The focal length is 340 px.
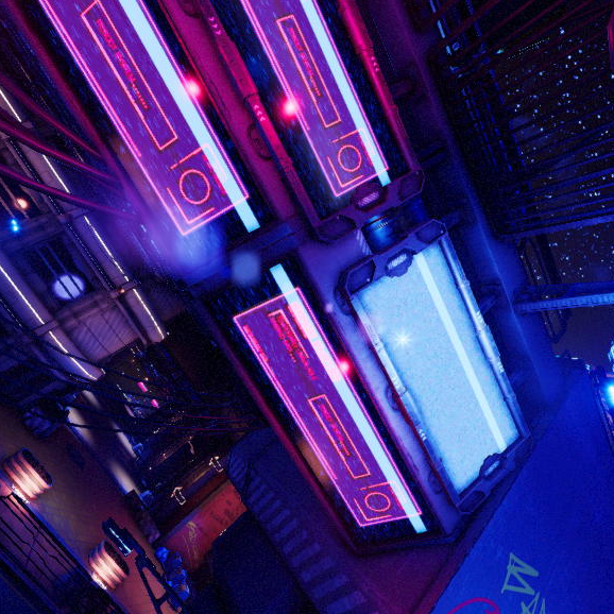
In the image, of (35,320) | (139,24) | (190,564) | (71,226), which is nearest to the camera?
(139,24)

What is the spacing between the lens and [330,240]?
3.66 meters

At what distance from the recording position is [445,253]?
425cm

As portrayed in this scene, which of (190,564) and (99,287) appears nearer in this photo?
(99,287)

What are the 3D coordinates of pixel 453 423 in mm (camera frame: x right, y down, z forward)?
(1962, 1551, 4566)

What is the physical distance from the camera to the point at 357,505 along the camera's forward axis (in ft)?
17.0

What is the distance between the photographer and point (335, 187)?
12.2ft

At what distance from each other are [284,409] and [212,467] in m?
31.2

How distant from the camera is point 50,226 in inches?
762

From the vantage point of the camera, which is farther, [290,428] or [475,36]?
[475,36]

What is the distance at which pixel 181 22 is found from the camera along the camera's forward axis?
3.26 m

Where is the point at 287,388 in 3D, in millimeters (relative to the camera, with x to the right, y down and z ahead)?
(-262, 1096, 4652)

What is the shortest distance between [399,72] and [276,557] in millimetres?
9252

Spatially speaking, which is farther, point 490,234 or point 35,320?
point 35,320

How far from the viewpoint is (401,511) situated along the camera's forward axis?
5.07m

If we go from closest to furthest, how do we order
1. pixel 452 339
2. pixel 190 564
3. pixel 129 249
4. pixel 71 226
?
pixel 452 339, pixel 71 226, pixel 129 249, pixel 190 564

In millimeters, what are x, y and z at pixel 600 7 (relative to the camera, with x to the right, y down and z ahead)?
(2919, -2973, 3267)

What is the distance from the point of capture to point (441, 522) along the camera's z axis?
16.2ft

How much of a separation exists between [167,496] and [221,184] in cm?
3531

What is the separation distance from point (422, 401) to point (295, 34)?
441 cm

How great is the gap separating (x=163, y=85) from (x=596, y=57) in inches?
178

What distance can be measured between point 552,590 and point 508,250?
5741 millimetres

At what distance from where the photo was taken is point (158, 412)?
56.7 m
